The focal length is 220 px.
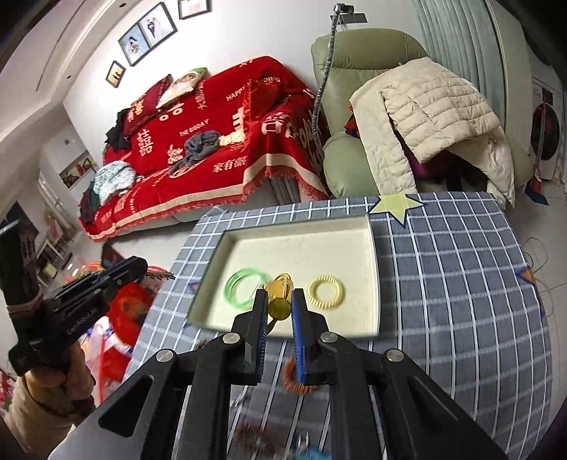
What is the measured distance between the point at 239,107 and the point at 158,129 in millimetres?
828

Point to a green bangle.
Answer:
(245, 287)

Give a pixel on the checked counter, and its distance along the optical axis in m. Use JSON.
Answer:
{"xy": [461, 283], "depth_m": 0.233}

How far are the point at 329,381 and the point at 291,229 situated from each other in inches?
13.94

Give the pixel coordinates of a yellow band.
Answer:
(278, 304)

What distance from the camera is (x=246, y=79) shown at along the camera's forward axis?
119.0 centimetres

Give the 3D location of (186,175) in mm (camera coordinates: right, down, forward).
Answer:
(-549, -402, 1195)

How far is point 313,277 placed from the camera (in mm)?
339

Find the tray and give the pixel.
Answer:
(372,269)

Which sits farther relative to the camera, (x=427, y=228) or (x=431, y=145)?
(x=431, y=145)

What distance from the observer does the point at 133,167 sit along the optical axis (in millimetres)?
1825

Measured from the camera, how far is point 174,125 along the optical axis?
148.7cm

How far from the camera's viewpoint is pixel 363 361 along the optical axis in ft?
0.22

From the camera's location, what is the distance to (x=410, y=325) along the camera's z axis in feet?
0.76

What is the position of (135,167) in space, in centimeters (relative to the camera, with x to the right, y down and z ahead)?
(-147.3, -77.1, 182.1)

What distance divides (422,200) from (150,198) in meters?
1.56

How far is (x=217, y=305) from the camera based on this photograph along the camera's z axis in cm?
36.0

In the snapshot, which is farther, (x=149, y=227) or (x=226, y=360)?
(x=149, y=227)

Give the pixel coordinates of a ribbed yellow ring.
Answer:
(326, 292)

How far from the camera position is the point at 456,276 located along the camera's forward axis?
0.24m

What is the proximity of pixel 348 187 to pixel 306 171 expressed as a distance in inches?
13.26

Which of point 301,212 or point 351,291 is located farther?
point 301,212
